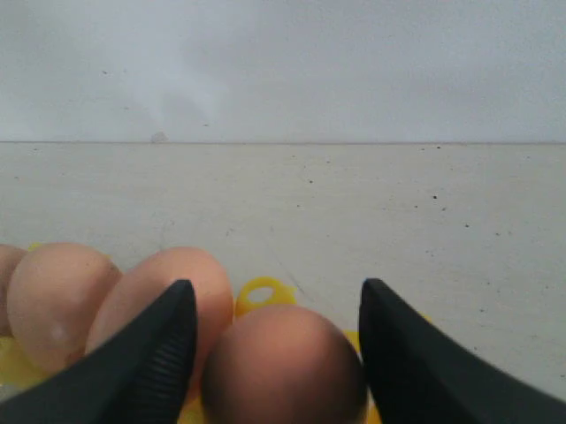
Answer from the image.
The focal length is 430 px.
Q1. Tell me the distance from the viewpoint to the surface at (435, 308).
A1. 6.7 inches.

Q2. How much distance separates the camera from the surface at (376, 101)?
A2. 9.6 inches.

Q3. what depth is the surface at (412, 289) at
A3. 7.1 inches.

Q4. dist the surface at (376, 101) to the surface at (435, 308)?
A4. 4.8 inches.

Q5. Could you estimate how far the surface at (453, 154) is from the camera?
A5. 9.1 inches.

